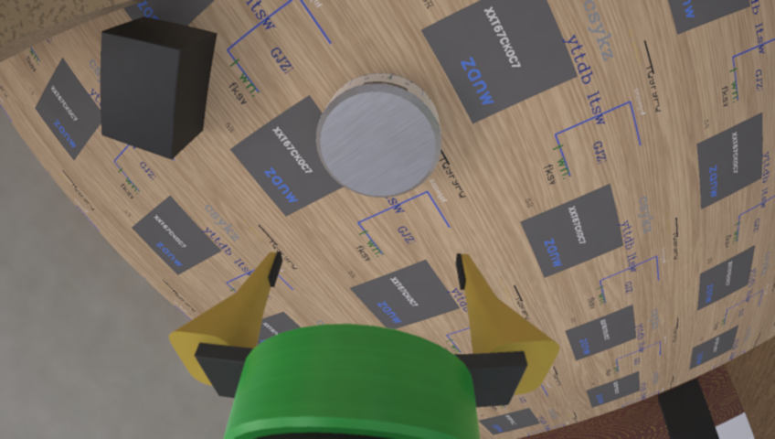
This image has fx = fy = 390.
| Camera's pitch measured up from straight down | 37° |
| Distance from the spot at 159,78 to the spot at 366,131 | 0.144 meters |
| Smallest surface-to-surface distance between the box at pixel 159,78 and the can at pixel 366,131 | 0.097 meters |
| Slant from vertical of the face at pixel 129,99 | 90° |
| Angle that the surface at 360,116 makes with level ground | 0° |
